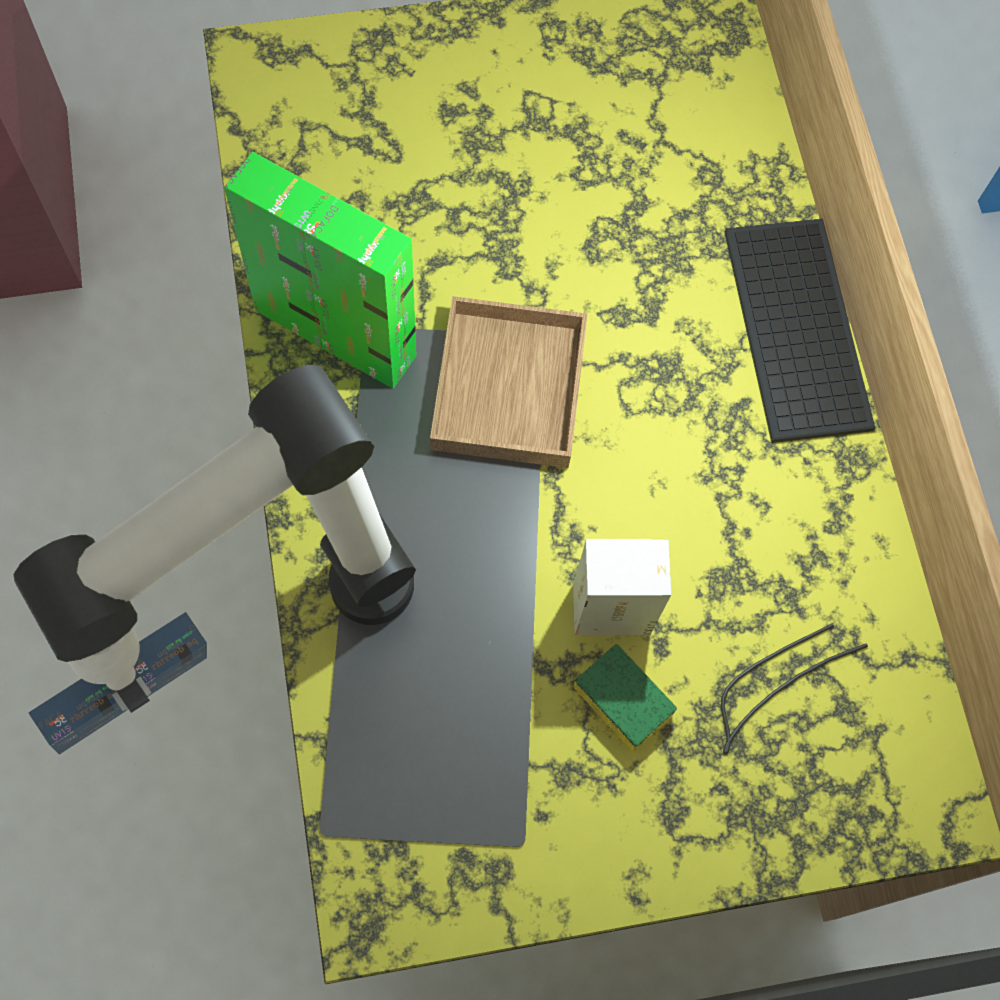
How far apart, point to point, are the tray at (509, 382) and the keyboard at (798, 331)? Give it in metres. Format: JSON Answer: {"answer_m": 0.37}
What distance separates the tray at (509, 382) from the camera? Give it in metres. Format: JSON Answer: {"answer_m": 1.76}
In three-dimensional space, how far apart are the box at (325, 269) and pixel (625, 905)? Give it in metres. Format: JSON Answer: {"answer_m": 0.77}
